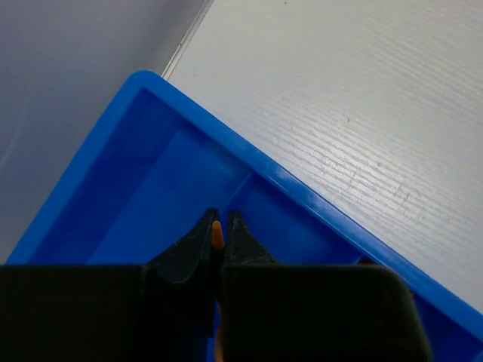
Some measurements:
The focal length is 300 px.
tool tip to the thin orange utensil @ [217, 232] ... 0.039 metres
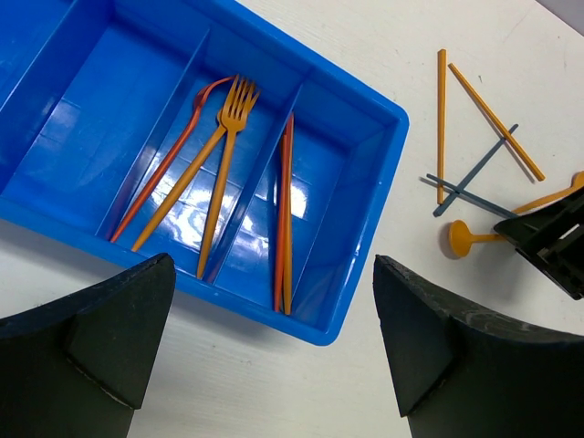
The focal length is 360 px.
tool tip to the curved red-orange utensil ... 0.187 metres
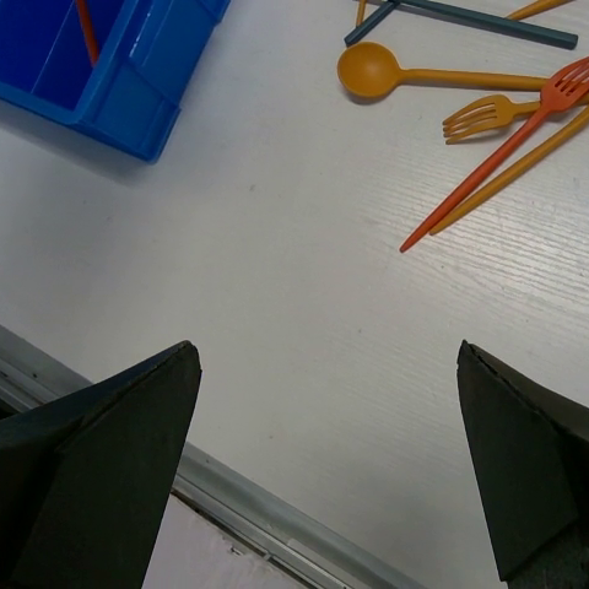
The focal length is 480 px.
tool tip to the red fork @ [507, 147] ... 0.235 metres
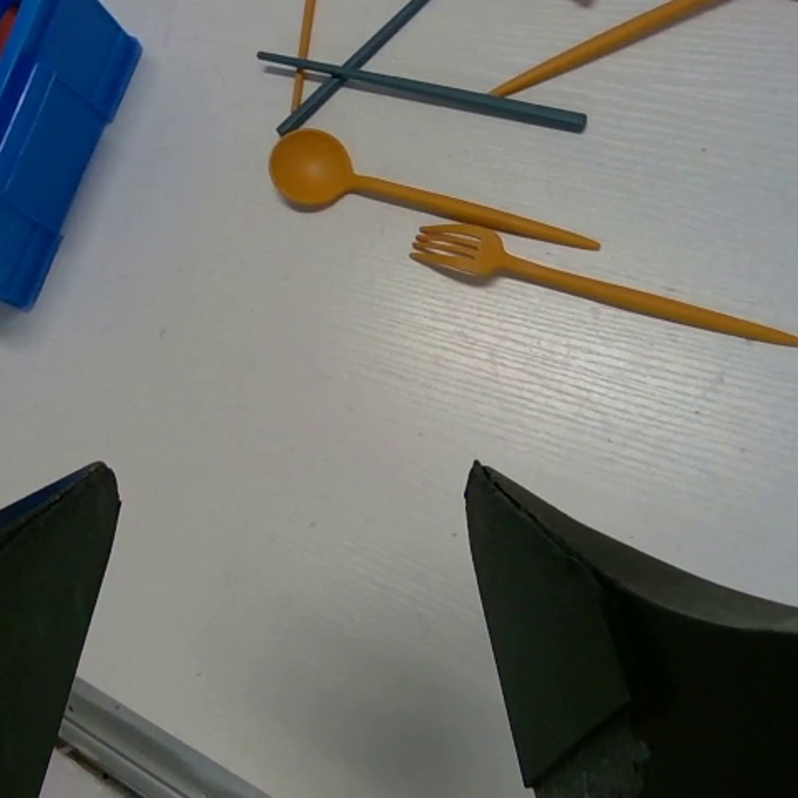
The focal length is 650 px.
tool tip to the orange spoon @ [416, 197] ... 0.232 metres
